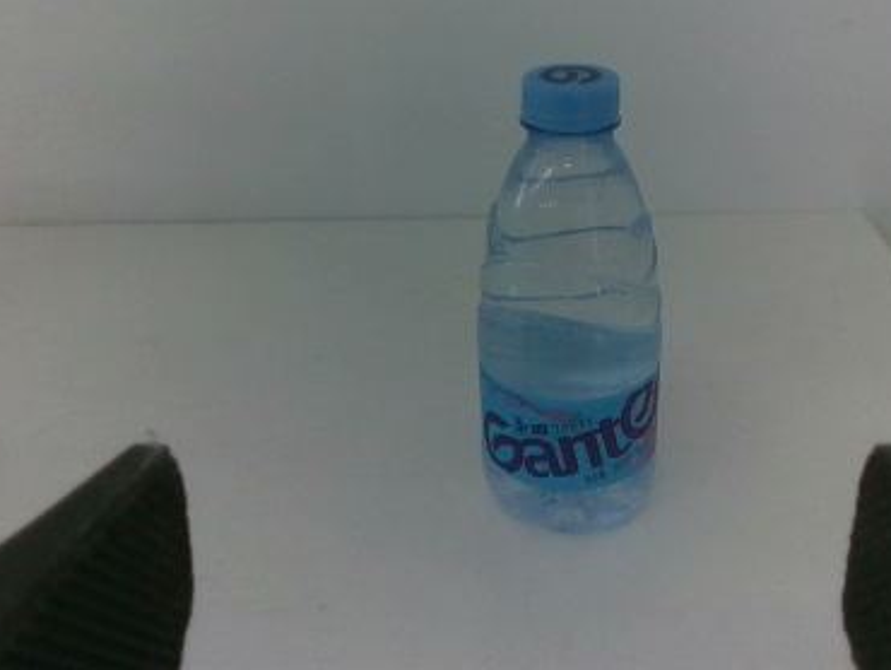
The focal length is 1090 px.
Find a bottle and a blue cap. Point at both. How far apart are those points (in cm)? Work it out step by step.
Bottle: at (567, 275), depth ≈ 35.4 cm
Blue cap: at (567, 90), depth ≈ 33.7 cm
Gap across the image ≈ 5.8 cm
Depth gap = 35.4 − 33.7 = 1.7 cm
Straight-line distance = √(gap across the image² + depth gap²) = √(5.8² + 1.7²) = 6.0 cm
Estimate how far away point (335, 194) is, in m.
0.657
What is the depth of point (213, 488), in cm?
42.3
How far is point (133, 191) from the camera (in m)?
0.658
